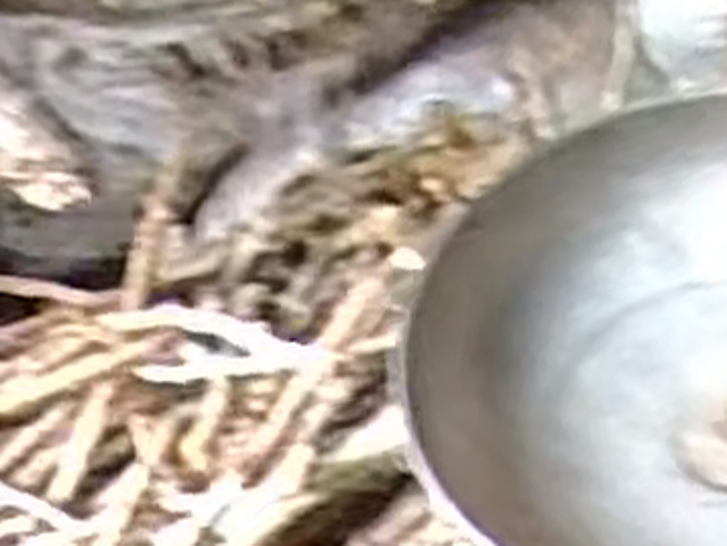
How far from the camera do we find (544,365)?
0.794m

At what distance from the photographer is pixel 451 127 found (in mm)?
1106

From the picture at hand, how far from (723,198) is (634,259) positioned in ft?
0.197

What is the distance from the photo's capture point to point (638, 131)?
2.719 feet

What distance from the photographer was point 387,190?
1111mm

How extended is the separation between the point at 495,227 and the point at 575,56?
214 millimetres

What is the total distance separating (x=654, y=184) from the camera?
0.836m

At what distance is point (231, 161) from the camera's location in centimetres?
117.4

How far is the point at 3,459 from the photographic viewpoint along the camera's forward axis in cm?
100.7

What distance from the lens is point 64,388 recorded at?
0.975 m

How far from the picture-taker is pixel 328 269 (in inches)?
41.35

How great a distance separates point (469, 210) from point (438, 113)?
30.1cm

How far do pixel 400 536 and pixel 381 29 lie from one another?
0.391 m

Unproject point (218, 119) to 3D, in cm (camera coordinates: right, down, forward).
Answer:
(-10.3, -11.0, 112.9)

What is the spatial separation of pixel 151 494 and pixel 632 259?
0.290 metres

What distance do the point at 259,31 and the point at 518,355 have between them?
13.94 inches

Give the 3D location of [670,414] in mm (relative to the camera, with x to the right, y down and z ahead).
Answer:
(161, 74, 780)

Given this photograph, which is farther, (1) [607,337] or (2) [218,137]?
(2) [218,137]

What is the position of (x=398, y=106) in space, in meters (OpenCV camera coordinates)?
(0.026, -0.123, 1.141)

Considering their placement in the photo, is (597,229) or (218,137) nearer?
(597,229)
